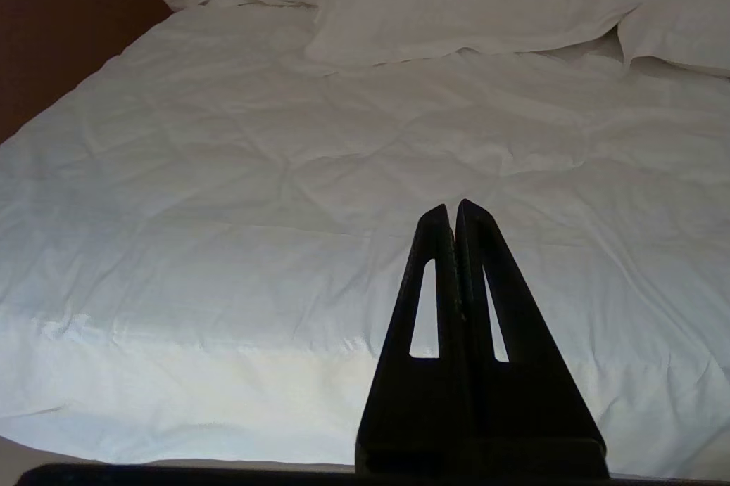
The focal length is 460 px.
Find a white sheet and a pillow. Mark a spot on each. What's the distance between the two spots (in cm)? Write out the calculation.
White sheet: at (191, 212), depth ~ 60.1 cm
Pillow: at (391, 20), depth ~ 90.3 cm
Offset across the image ~ 46.9 cm
Depth offset = 90.3 - 60.1 = 30.2 cm
Total distance = sqrt(offset across the image**2 + depth offset**2) = sqrt(46.9**2 + 30.2**2) = 55.8 cm
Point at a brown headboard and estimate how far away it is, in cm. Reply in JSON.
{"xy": [47, 27], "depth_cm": 163.4}
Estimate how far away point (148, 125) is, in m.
0.76
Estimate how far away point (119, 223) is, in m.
0.59
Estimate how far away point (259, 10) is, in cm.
114.1
